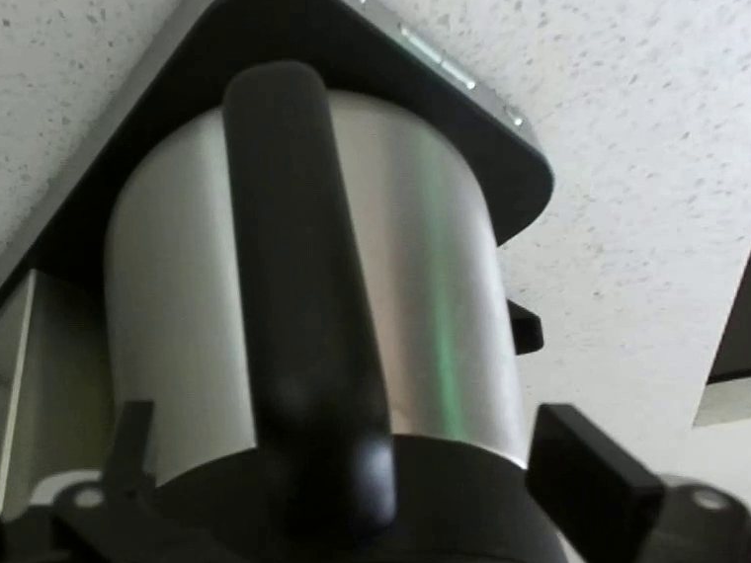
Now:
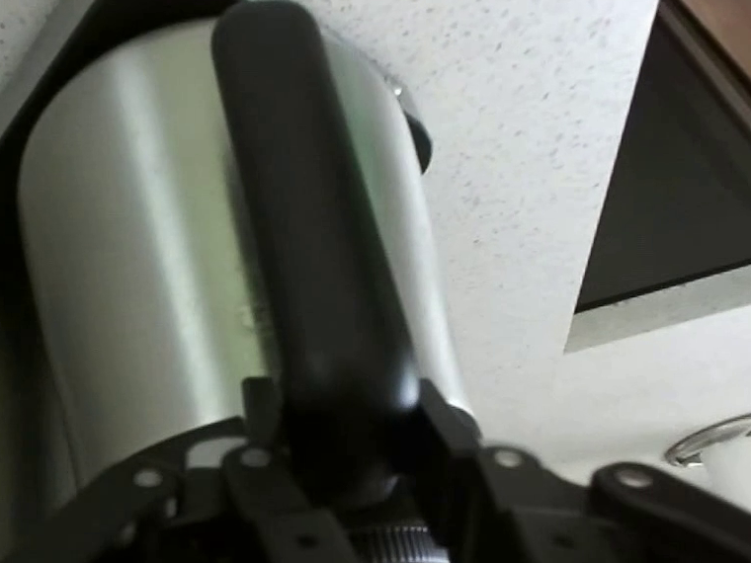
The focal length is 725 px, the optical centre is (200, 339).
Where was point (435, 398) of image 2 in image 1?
moved
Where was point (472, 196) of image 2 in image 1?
[595, 243]
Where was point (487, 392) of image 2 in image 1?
hidden
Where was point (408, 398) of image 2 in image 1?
moved
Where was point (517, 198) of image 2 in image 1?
[646, 248]
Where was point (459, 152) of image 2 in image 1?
[583, 194]
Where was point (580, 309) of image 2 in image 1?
[714, 379]
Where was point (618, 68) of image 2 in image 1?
out of view
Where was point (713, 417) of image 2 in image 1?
out of view
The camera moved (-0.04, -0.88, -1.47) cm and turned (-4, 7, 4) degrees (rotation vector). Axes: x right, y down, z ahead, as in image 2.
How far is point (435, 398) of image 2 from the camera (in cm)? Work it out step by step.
Same point in image 1: it moved, so can't triangulate
Estimated depth: about 15.2 cm
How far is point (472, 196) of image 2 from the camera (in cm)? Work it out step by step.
Same point in image 1: (595, 243)
Lens distortion: small
Without the rotation = (595, 243) rotated by (4, -7, -4) degrees = (482, 174)
Parallax in y = 174 - 196 = -22 px
Pixels from centre = 174 - 339 = -165 px
Depth = (focal length * move down - pixels from centre * move ahead) / parallax = (725 * (-0.88) - (-165) * (-1.47)) / (-22) = (-638 - 242.55) / (-22) = -880.55 / (-22) = 40.0 cm
